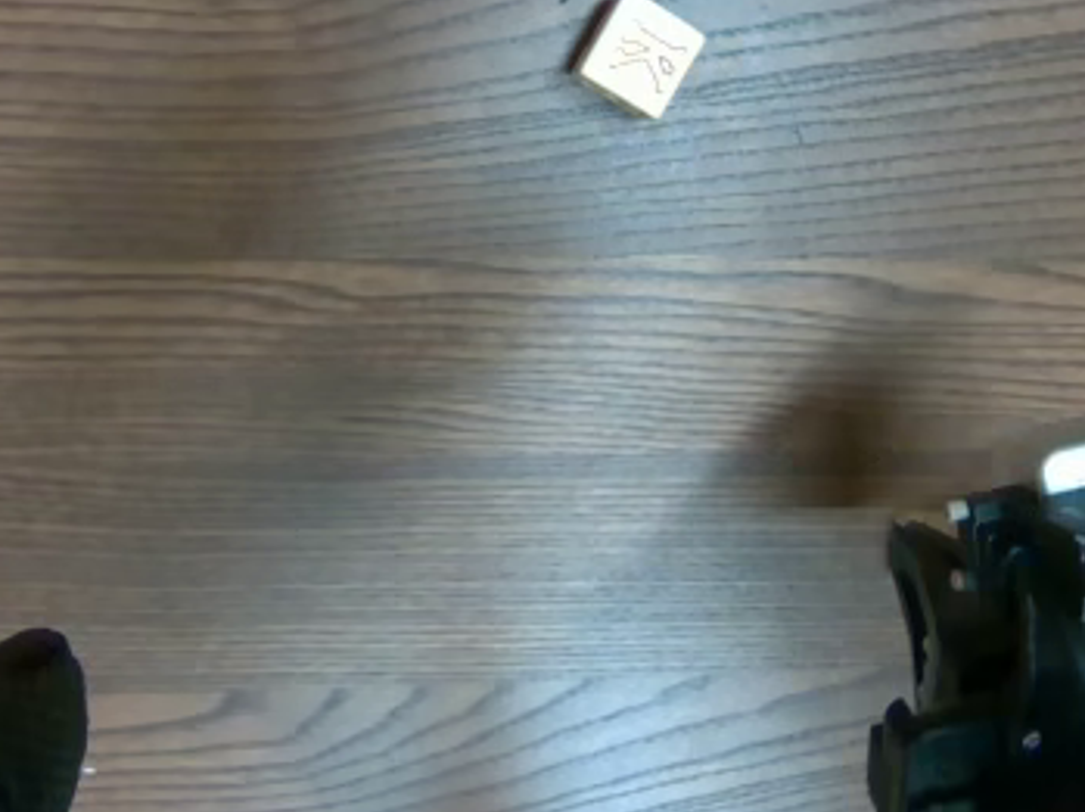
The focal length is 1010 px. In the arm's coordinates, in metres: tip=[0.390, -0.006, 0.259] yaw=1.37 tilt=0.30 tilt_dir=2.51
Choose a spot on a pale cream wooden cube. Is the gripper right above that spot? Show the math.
Pale cream wooden cube: at (645, 45)
Spot straight below the gripper: (498, 288)
Gap right in the image: about 0.045 m
Gap up in the image: about 0.080 m
Image right, in the arm's axes = (cos(yaw), sin(yaw)) = (cos(1.37), sin(1.37)) = (0.199, 0.980)
Image up, in the arm's axes = (-sin(yaw), cos(yaw)) = (-0.980, 0.199)
Move = gap right * image right + gap up * image up = 0.045 * (0.199, 0.980) + 0.080 * (-0.980, 0.199) = (-0.069, 0.060) m
Target = tip + move = (0.390, -0.006) + (-0.069, 0.060) = (0.321, 0.054) m
Distance to move = sqrt((-0.069)^2 + 0.060^2) = 0.091 m
Lined up (within 0.02 m)? 0.091 >= 0.02, so no
